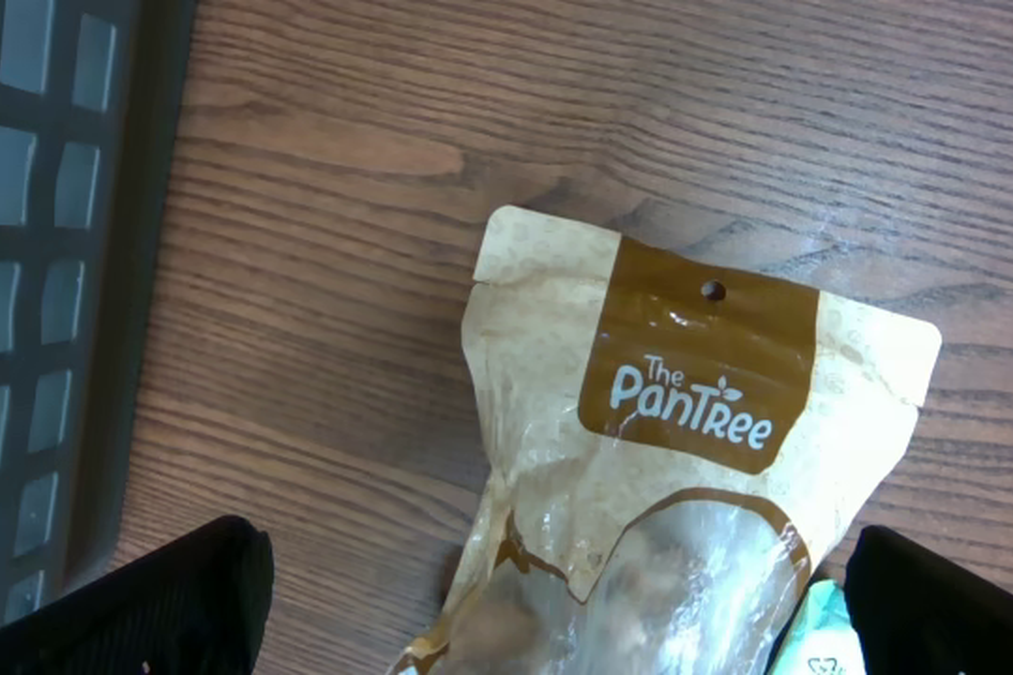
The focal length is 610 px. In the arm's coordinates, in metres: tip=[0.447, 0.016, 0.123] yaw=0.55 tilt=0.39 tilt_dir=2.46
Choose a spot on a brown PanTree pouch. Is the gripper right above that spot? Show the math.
Brown PanTree pouch: at (702, 392)
Going straight down, the gripper lands at: (588, 427)
Gap right in the image ≈ 0.033 m
Gap up in the image ≈ 0.010 m
Image right, in the arm's axes = (cos(yaw), sin(yaw)) = (cos(0.55), sin(0.55)) = (0.853, 0.523)
Image up, in the arm's axes = (-sin(yaw), cos(yaw)) = (-0.523, 0.853)
Move = gap right · image right + gap up · image up = 0.033 · (0.853, 0.523) + 0.010 · (-0.523, 0.853) = (0.023, 0.026) m
Target = tip + move = (0.447, 0.016) + (0.023, 0.026) = (0.470, 0.042) m
Length of the move = √(0.023² + 0.026²) = 0.035 m
Lined up (within 0.02 m)? 0.035 ≥ 0.02, so no
